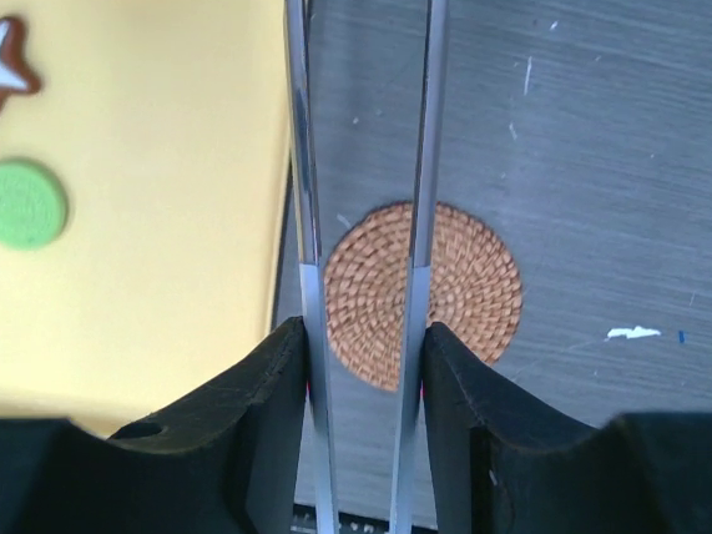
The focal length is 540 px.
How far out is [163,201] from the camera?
0.276 m

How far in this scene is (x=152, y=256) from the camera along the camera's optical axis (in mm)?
284

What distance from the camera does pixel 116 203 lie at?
27.7cm

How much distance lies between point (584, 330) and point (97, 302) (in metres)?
0.263

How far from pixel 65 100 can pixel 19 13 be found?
0.137 feet

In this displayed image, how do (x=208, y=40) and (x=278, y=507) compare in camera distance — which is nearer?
(x=278, y=507)

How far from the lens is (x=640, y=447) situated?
34mm

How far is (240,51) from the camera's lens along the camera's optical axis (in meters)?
0.255

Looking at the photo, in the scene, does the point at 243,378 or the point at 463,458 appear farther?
the point at 243,378

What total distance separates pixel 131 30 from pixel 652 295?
0.294 metres

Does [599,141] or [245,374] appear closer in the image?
[245,374]

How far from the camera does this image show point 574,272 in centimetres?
28.1

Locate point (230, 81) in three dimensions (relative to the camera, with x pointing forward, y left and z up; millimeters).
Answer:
(259, 60, 88)

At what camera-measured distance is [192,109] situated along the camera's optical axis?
0.263 metres

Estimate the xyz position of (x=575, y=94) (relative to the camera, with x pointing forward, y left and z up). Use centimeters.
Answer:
(25.7, -10.7, 8.4)

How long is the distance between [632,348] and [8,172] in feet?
1.104

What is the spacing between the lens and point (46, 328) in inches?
11.71

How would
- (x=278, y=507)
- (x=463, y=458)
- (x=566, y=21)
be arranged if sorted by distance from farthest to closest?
(x=566, y=21) > (x=278, y=507) > (x=463, y=458)

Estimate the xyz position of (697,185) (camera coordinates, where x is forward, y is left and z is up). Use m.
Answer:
(0.266, -0.174, 0.042)

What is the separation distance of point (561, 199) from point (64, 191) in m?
0.252

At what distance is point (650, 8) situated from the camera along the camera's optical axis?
24.5cm

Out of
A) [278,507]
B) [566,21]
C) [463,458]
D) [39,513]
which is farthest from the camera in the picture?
[566,21]

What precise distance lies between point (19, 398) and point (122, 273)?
101mm
